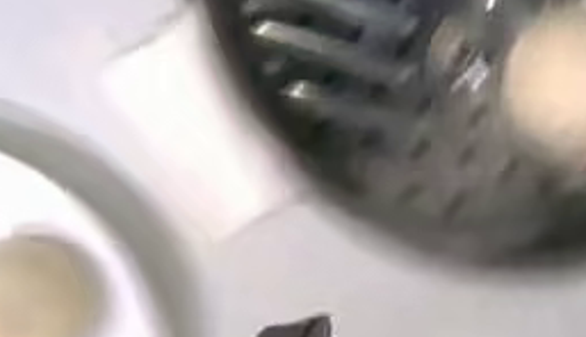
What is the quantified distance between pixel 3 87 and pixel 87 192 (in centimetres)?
7.6

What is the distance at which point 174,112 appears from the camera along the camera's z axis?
0.480m

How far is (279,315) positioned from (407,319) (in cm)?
8.7

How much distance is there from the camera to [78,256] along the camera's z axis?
0.477 m

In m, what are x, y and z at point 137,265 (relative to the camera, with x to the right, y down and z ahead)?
(-0.091, 0.059, 0.481)

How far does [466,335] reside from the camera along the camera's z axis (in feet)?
1.677

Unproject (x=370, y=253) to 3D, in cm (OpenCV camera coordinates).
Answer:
(5.3, 5.7, 50.0)

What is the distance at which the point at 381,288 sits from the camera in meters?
0.502

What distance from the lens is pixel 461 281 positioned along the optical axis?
0.509 meters

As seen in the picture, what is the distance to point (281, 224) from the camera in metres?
0.491

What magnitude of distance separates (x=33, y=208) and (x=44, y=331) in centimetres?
7.4

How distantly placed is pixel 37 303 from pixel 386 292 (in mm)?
212

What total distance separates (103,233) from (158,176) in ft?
0.150

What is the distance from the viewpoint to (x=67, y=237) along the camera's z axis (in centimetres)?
47.4

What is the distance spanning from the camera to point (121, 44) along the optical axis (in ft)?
1.559

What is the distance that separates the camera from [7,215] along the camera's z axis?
470mm

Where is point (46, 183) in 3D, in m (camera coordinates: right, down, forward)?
(-0.139, 0.008, 0.470)
